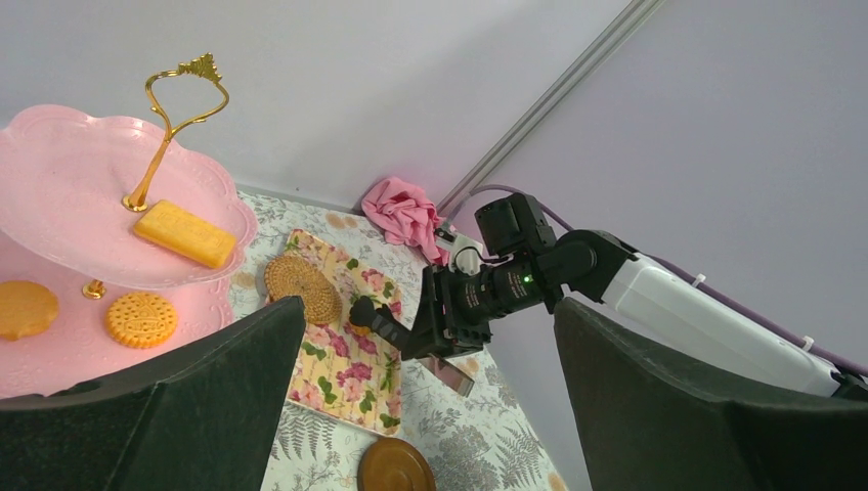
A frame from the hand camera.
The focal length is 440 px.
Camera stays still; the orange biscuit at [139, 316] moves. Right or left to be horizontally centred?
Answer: right
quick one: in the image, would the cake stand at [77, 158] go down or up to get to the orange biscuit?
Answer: down
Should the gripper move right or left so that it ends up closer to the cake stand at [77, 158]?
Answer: left
